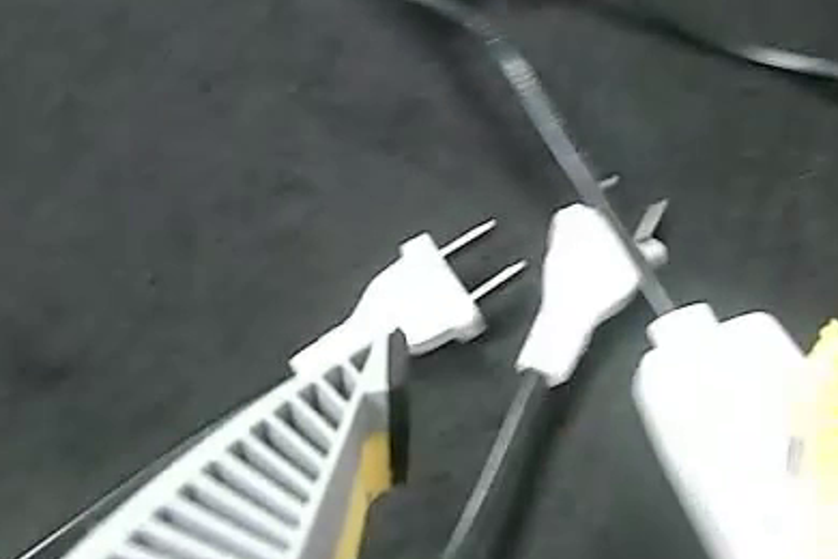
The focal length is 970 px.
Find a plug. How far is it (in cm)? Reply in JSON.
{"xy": [417, 297], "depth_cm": 20.9}
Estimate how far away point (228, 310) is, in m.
0.222
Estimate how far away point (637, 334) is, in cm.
21.2
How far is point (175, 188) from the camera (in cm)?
24.1
